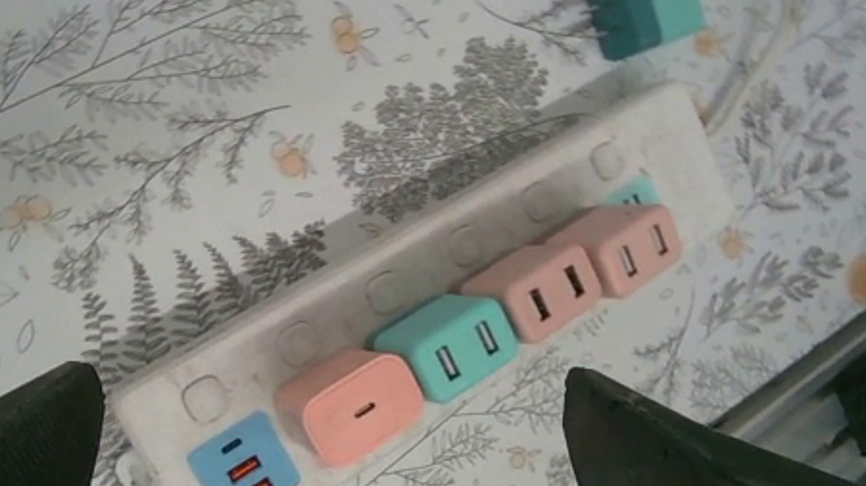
Side offset from my fingertips to the small teal plug at [456, 340]?
Right by 4.5 centimetres
fingertips to the pink charger at [354, 400], forward component along the approach axis only?
5.4 centimetres
How far is the small teal plug at [456, 340] from me, looking through this camera?
26.6 centimetres
Is the pink plug at [630, 241] further left than the gripper is? Answer yes or no.
No
Going 20 centimetres along the direction the fingers point: short of the pink plug at [630, 241] still? Answer yes or no.
No
Which way, and how far, should the hand shift sideways to be centered on the pink charger at [354, 400]?
Right by 0.9 centimetres
